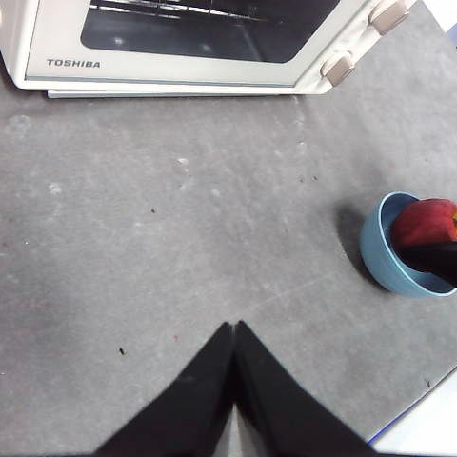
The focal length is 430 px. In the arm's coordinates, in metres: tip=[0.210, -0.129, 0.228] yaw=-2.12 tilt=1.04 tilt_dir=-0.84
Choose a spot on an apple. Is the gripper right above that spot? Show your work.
Apple: pixel (427, 222)
Going straight down, the gripper lands at: (90, 447)
Gap right in the image ≈ 0.279 m
Gap up in the image ≈ 0.213 m
Image right, in the arm's axes = (cos(yaw), sin(yaw)) = (cos(-2.12), sin(-2.12)) = (-0.522, -0.853)
Image up, in the arm's axes = (-sin(yaw), cos(yaw)) = (0.853, -0.522)
Move = gap right × image right + gap up × image up = 0.279 × (-0.522, -0.853) + 0.213 × (0.853, -0.522) = (0.036, -0.349) m
Target = tip + move = (0.210, -0.129) + (0.036, -0.349) = (0.246, -0.478) m
Distance to move = √(0.036² + (-0.349)²) = 0.351 m
Lined up (within 0.02 m)? 0.351 ≥ 0.02, so no
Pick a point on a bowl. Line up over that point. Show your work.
Bowl: pixel (385, 258)
Going straight down, the gripper lands at: (90, 447)
Gap right in the image ≈ 0.243 m
Gap up in the image ≈ 0.177 m
Image right, in the arm's axes = (cos(yaw), sin(yaw)) = (cos(-2.12), sin(-2.12)) = (-0.522, -0.853)
Image up, in the arm's axes = (-sin(yaw), cos(yaw)) = (0.853, -0.522)
Move = gap right × image right + gap up × image up = 0.243 × (-0.522, -0.853) + 0.177 × (0.853, -0.522) = (0.024, -0.300) m
Target = tip + move = (0.210, -0.129) + (0.024, -0.300) = (0.234, -0.429) m
Distance to move = √(0.024² + (-0.300)²) = 0.301 m
Lined up to begin with (within 0.02 m)? 0.301 ≥ 0.02, so no
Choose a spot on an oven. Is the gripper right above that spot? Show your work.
Oven: pixel (179, 49)
Going straight down, the gripper lands at: (90, 447)
Gap right in the image ≈ 0.000 m
Gap up in the image ≈ 0.294 m
Image right, in the arm's axes = (cos(yaw), sin(yaw)) = (cos(-2.12), sin(-2.12)) = (-0.522, -0.853)
Image up, in the arm's axes = (-sin(yaw), cos(yaw)) = (0.853, -0.522)
Move = gap right × image right + gap up × image up = 0.000 × (-0.522, -0.853) + 0.294 × (0.853, -0.522) = (0.251, -0.153) m
Target = tip + move = (0.210, -0.129) + (0.251, -0.153) = (0.461, -0.282) m
Distance to move = √(0.251² + (-0.153)²) = 0.294 m
Lined up (within 0.02 m)? 0.294 ≥ 0.02, so no
